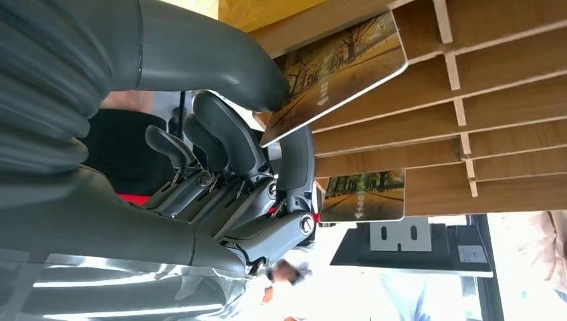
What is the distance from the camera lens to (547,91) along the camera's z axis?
0.16 m

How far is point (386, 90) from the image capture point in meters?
0.17

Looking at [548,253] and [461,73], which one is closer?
[461,73]

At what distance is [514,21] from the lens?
0.12m

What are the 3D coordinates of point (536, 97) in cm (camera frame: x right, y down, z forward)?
(13.9, -3.4, 16.3)

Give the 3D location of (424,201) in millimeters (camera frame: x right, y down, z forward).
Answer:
(123, 37, 261)

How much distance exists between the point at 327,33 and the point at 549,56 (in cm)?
10.6

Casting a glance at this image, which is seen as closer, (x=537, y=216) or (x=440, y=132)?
(x=440, y=132)

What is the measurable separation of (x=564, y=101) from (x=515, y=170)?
6.5cm

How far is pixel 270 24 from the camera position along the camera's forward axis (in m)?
0.15

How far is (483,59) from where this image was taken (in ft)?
0.50

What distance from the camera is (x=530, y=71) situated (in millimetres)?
142

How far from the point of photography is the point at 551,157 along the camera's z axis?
0.20 metres

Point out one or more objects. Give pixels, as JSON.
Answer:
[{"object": "room key card", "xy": [335, 74]}]

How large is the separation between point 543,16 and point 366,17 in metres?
0.07

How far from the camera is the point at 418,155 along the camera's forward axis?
0.714ft

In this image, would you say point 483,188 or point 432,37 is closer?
point 432,37

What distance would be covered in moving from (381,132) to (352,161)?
0.05 m
